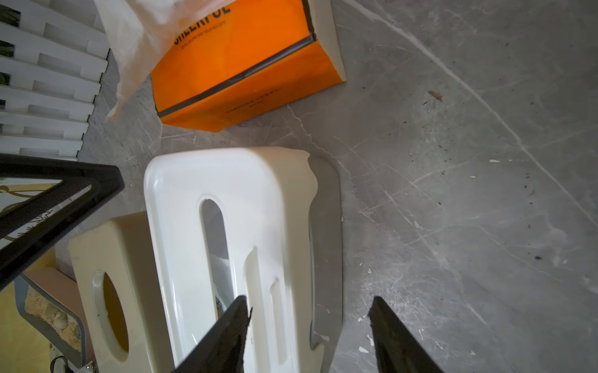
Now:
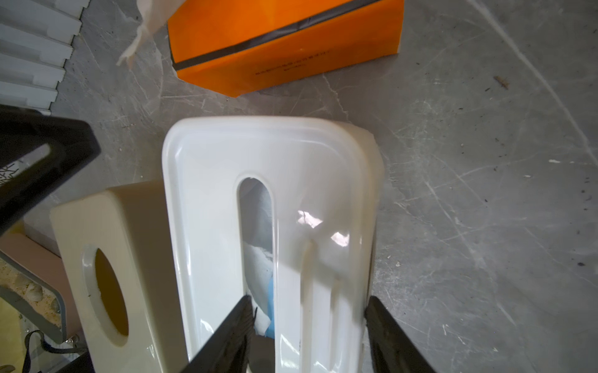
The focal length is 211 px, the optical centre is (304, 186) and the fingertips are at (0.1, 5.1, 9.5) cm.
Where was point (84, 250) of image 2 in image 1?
[94, 274]
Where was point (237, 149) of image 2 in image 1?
[195, 176]
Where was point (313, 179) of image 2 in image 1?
[247, 194]
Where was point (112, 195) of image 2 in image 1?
[114, 224]
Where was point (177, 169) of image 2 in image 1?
[156, 198]
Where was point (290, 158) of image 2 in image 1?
[230, 180]
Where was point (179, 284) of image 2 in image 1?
[163, 297]
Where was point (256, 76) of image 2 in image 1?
[228, 114]
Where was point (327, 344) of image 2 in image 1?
[274, 341]
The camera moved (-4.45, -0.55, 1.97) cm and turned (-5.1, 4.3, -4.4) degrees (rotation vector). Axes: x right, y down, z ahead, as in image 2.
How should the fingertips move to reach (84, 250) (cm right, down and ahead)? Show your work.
Same point in image 1: (94, 274)
Lens distortion: small
Corrected for the turn = (94, 274) rotated by (5.1, -4.3, 4.4) degrees = (61, 241)
Shift in x = 61 - 84 = -23 px
Pixels from centre = 61 - 304 = -243 px
Depth = (focal length · move right - pixels from centre · move ahead) / shift = (211 · (-4.45) - (-243) · 1.97) / (-23) = (-938.95 - (-478.71)) / (-23) = -460.24 / (-23) = 20.0 cm
Right of the camera ≈ -21.0 cm
Down from the camera ≈ 5.7 cm
Offset = (right, down, depth) - fingertips = (-21.0, 5.7, 20.0) - (0.1, 5.1, 9.5) = (-21.1, 0.6, 10.5) cm
Would closing now pinch that exact spot? no
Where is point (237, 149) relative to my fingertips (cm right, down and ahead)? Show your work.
Same point in image 1: (195, 176)
Lens distortion: small
Corrected for the turn = (195, 176) rotated by (5.1, -4.3, 4.4) degrees = (175, 147)
Shift in x = 175 - 237 = -62 px
Pixels from centre = 175 - 304 = -129 px
Depth = (focal length · move right - pixels from centre · move ahead) / shift = (211 · (-4.45) - (-129) · 1.97) / (-62) = (-938.95 - (-254.13)) / (-62) = -684.82 / (-62) = 11.0 cm
Right of the camera = (x - centre x) · depth / focal length = (237 - 304) · 11.0 / 211 = -3.5 cm
Down from the camera = (y - centre y) · depth / focal length = (149 - 186) · 11.0 / 211 = -1.9 cm
Offset = (right, down, depth) - fingertips = (-3.5, -1.9, 11.0) - (0.1, 5.1, 9.5) = (-3.6, -7.0, 1.5) cm
Would closing now pinch that exact spot? no
